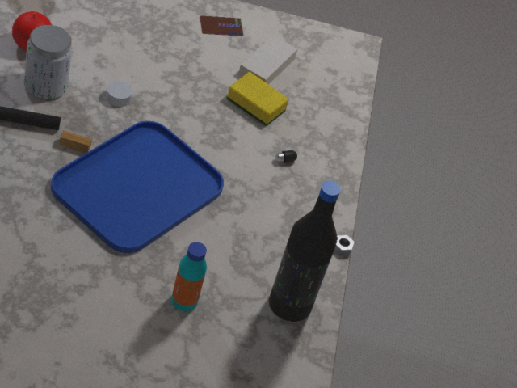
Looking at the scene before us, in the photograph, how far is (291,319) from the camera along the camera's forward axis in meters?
2.26

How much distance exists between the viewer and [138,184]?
239.7 centimetres

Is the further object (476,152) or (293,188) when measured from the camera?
(476,152)

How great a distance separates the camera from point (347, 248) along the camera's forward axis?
2.37 meters

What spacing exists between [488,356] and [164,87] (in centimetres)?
114.6

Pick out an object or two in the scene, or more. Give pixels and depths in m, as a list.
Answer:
- bottle (306, 259): 2.141 m
- sponge (258, 99): 2.558 m

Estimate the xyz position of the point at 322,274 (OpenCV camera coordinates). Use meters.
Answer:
(0.105, 0.132, 2.188)

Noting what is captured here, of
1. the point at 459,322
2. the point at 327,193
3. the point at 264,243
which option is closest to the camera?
the point at 327,193

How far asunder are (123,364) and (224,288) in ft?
0.79

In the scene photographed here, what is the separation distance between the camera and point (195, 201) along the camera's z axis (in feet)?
7.86

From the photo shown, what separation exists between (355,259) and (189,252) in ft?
4.13

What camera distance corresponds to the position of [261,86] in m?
2.58

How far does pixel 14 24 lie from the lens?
2.54m

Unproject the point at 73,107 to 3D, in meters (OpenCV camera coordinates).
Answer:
(-0.346, -0.161, 2.495)

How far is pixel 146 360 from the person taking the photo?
2.16 meters

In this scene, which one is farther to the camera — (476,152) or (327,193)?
(476,152)

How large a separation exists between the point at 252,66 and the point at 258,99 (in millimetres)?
98

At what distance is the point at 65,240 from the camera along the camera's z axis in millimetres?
2285
